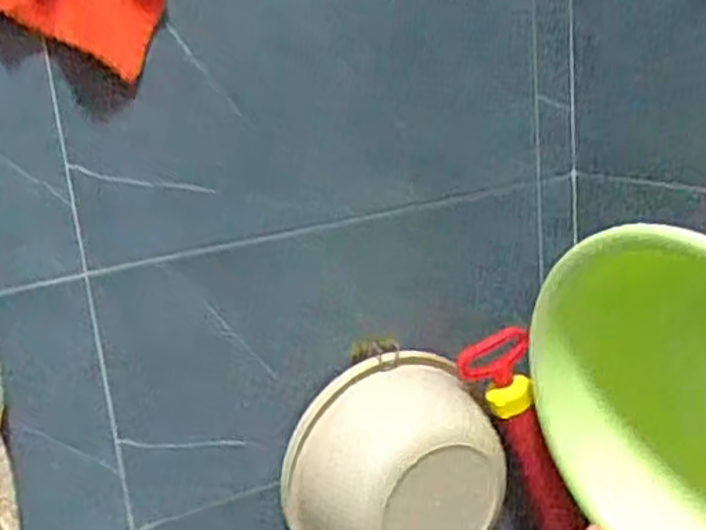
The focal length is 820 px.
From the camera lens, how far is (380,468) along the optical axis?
953mm

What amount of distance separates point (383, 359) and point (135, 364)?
0.29 m

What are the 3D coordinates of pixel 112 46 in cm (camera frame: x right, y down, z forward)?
(-22.4, -20.3, 74.9)

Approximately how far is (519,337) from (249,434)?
0.34 metres

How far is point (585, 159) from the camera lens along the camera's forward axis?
3.423 ft

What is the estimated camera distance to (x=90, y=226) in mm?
801

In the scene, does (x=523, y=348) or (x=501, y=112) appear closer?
(x=501, y=112)

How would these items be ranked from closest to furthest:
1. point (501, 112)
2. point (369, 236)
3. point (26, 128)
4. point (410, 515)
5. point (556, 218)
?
point (26, 128) < point (501, 112) < point (410, 515) < point (369, 236) < point (556, 218)

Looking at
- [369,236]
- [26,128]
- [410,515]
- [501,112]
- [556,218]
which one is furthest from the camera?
[556,218]

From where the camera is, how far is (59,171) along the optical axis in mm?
778

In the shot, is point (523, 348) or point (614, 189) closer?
point (523, 348)

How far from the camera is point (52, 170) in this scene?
2.546ft

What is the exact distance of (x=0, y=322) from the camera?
79.1 cm

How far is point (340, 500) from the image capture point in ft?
3.11

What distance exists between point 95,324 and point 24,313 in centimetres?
7.3

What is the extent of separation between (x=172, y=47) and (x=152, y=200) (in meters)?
0.15

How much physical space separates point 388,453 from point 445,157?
355 millimetres

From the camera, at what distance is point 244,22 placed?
85.7 centimetres

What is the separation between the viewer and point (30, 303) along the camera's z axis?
800mm

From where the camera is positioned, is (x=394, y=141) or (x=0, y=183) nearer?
(x=0, y=183)

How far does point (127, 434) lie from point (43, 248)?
8.74 inches

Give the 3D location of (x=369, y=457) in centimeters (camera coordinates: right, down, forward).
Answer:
(1.9, 22.6, 95.9)

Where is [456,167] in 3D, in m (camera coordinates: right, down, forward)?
(0.124, -0.117, 0.985)
